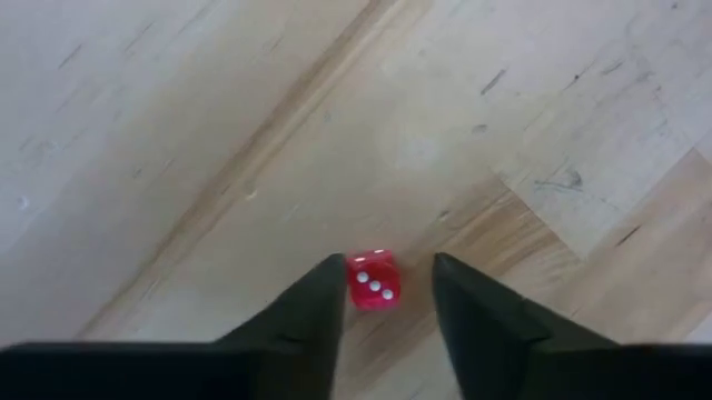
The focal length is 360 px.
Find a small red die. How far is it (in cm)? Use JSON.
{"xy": [374, 277], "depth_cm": 10.5}
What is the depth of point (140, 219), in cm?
10.7
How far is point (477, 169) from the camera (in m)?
0.109
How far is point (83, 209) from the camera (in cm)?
10.6
